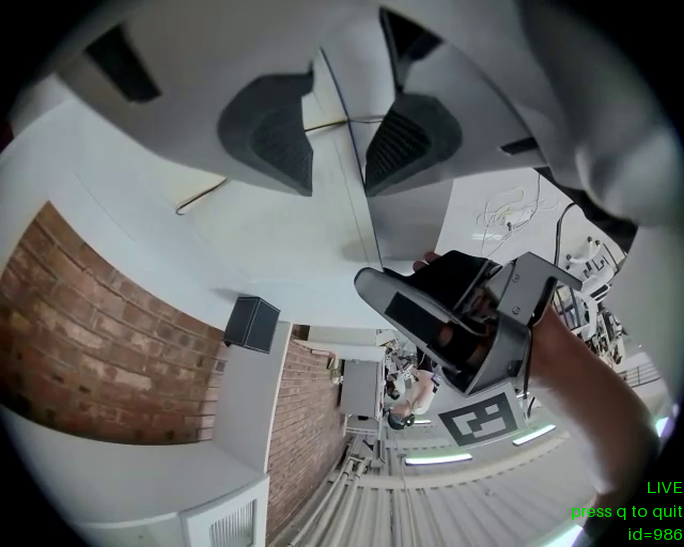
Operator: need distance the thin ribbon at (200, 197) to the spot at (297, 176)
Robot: 5.1 in
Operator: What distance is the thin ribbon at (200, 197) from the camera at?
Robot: 5.1 in
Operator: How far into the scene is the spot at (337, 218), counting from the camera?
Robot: 5.7 in
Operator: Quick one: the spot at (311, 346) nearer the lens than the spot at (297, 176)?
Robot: no
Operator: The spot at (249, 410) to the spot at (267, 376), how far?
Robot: 5.2 in
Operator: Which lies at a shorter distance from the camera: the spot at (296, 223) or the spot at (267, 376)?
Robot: the spot at (296, 223)
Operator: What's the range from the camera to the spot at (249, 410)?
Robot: 14.9 in
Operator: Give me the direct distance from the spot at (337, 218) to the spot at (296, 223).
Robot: 1.5 in
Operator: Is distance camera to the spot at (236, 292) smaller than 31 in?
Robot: yes
